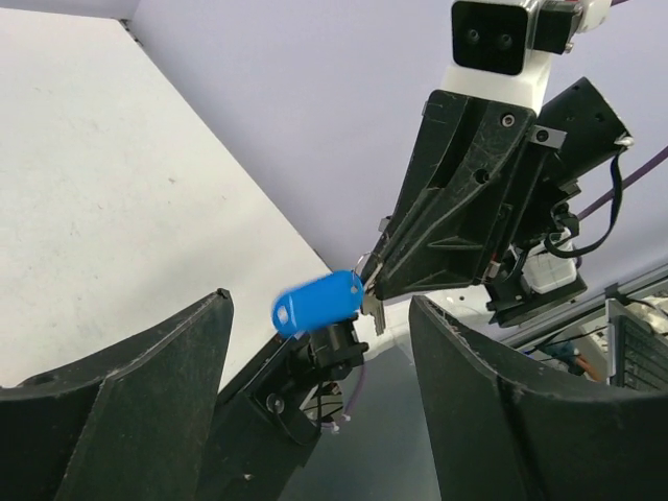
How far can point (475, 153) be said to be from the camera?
0.687 ft

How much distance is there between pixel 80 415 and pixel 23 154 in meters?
0.637

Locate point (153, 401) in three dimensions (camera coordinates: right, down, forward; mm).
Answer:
(-38, 31, 87)

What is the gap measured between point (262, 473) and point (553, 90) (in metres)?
0.691

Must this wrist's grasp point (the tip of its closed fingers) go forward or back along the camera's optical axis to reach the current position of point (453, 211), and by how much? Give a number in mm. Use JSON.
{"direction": "forward", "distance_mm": 50}

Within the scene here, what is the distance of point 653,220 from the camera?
2.056 ft

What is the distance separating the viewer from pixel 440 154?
0.218 m

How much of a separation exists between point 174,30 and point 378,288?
0.892 metres

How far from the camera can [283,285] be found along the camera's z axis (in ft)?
2.462

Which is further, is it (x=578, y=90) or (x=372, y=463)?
(x=372, y=463)

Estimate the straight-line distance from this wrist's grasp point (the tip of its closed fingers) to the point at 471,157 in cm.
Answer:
11.9

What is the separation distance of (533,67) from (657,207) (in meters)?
0.553

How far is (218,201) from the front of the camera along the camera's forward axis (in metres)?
0.752

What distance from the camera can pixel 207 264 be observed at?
25.97 inches

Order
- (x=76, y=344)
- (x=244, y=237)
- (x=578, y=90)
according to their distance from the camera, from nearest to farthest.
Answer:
(x=578, y=90) → (x=76, y=344) → (x=244, y=237)

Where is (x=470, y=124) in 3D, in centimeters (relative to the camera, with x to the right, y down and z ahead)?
(7.6, -7.2, 22.5)

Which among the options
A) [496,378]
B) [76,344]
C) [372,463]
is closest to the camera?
[496,378]

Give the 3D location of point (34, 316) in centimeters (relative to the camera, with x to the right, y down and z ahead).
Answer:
(-33.5, 6.9, 45.8)

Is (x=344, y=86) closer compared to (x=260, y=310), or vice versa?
(x=260, y=310)

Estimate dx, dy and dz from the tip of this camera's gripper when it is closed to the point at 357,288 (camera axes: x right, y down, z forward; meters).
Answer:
(0.016, -0.003, 0.030)

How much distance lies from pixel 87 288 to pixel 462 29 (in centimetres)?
50.6

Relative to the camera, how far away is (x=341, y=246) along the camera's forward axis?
886 mm

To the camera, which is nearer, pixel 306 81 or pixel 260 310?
pixel 260 310

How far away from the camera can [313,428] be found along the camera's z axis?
2.032 ft

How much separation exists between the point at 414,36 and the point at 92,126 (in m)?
0.543

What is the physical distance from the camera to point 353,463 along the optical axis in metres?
0.639

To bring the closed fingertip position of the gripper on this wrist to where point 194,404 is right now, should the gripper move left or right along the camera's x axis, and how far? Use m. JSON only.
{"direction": "left", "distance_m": 0.032}
